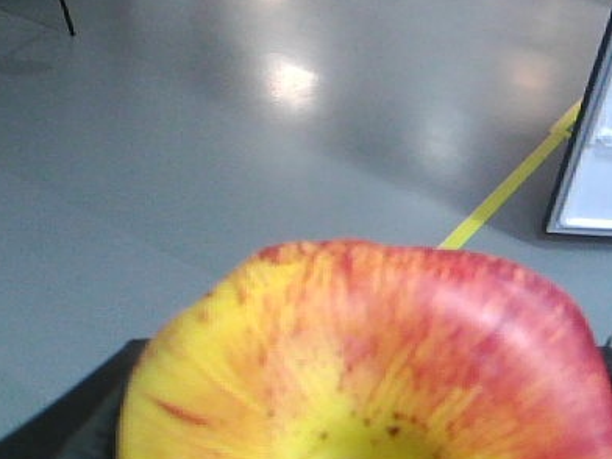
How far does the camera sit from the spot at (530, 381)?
Around 0.091 metres

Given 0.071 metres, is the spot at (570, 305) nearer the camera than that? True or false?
False

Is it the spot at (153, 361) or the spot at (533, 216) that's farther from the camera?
The spot at (533, 216)

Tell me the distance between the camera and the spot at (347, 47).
Around 3.527 metres

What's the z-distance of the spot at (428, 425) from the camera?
Around 0.093 metres

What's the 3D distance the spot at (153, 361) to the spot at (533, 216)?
Around 2.501 metres

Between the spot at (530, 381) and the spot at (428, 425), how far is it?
Around 0.013 metres

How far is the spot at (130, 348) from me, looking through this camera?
Around 0.109 metres

